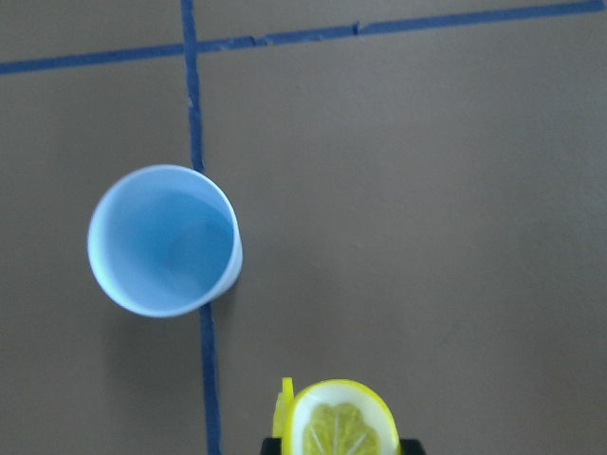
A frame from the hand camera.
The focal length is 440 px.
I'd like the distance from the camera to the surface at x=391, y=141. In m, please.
0.321 m
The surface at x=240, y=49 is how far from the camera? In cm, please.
33.6 cm
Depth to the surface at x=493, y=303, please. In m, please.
0.298 m
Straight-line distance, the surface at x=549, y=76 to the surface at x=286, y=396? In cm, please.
29.8 cm
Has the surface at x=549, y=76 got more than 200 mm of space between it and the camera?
Yes
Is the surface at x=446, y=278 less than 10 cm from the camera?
No
